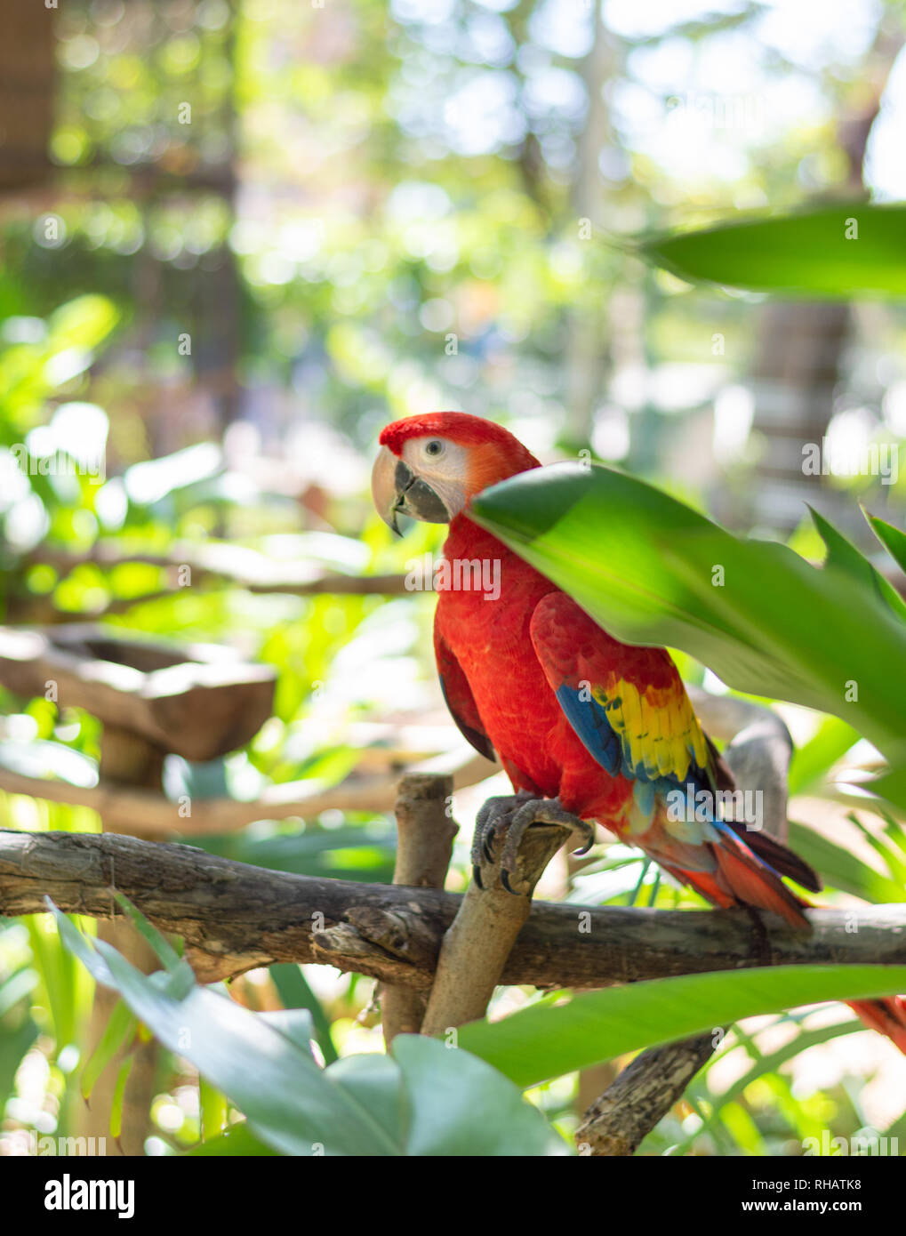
1. Which sits further from the lens, the wooden branch located at 418,873 or the green leaf located at 335,1093?
That's the wooden branch.
2. The wooden branch located at 418,873: how wide?
Looks like 38 mm.
